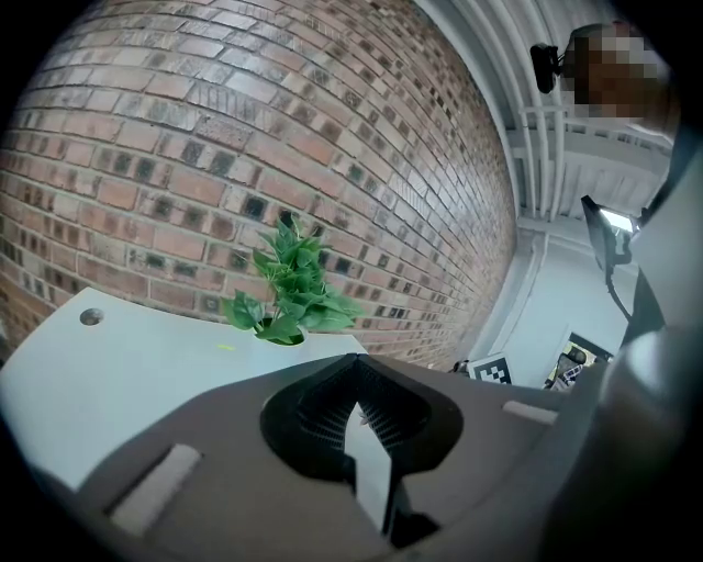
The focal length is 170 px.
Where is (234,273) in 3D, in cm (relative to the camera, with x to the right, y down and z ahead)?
(-26.7, -0.4, 32.8)

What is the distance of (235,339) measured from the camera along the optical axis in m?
0.318

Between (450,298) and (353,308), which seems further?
(450,298)

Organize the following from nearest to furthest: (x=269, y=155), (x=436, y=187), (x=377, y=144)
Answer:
(x=269, y=155) → (x=377, y=144) → (x=436, y=187)

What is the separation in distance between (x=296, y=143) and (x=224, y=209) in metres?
0.210

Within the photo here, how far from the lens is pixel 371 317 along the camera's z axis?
0.623 metres

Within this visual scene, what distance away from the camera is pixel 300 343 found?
0.286 meters

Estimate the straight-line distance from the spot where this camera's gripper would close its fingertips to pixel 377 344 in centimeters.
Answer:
65.8

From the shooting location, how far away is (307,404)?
5.9 centimetres

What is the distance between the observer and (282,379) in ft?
0.233

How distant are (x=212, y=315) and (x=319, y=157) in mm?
454

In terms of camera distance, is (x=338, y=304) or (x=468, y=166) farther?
(x=468, y=166)

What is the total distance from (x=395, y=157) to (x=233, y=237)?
0.498 metres

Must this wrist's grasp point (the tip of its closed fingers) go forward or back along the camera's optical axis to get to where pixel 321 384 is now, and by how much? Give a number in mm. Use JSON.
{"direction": "back", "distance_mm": 40}

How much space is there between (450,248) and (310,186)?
75.1cm

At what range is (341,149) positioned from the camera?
1.164ft

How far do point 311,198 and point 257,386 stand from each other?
0.387 m

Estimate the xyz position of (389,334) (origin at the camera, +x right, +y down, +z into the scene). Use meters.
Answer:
(0.167, 0.271, 0.730)

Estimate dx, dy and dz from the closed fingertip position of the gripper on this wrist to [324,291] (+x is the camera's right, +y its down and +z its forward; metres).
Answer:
(-0.065, -0.022, 0.216)

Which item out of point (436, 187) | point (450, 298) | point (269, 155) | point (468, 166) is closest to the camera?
point (269, 155)

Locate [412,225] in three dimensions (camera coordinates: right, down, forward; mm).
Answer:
(217, -183, 573)

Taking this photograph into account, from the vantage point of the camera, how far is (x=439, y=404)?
5.2 centimetres

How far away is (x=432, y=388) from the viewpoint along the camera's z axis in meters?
0.064

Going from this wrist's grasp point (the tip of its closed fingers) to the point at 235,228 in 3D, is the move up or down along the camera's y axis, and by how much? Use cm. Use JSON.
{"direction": "up", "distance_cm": 15.2}

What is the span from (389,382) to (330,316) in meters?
0.252

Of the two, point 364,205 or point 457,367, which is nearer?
point 457,367

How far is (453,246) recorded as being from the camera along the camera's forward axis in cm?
79.2
